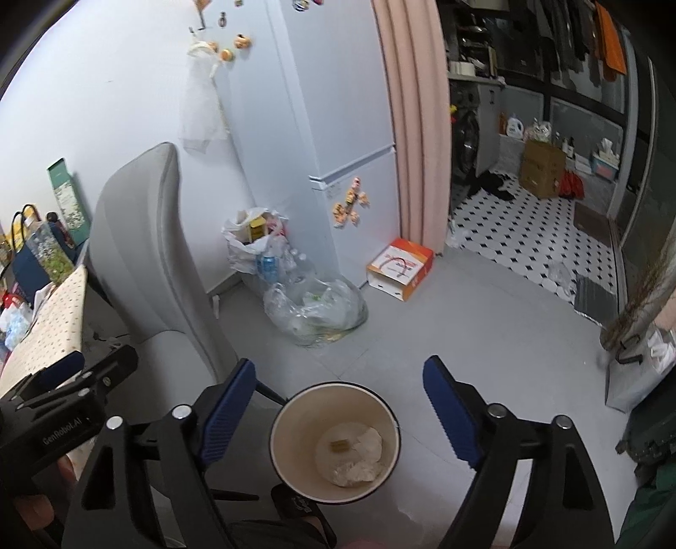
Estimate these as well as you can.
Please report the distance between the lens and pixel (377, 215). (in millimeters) 1076 millimeters.
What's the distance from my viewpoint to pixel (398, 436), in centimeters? 39.1 centimeters.
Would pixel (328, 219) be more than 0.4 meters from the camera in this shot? Yes.
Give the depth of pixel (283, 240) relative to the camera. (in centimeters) 107.8 centimeters.
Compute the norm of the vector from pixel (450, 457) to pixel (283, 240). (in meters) 1.049 meters.
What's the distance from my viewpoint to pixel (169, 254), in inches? 13.1 inches.
